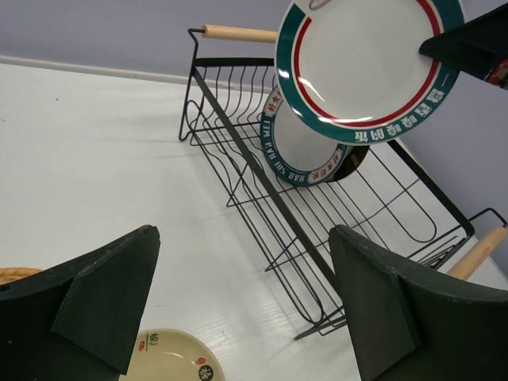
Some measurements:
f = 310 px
fingertip-to-tan plate at pixel (167, 355) distance = 0.28 m
lateral correction for the white teal-rimmed plate at pixel (357, 81) = right
fingertip advance needed to reach the white teal-rimmed plate at pixel (357, 81) = 0.27 m
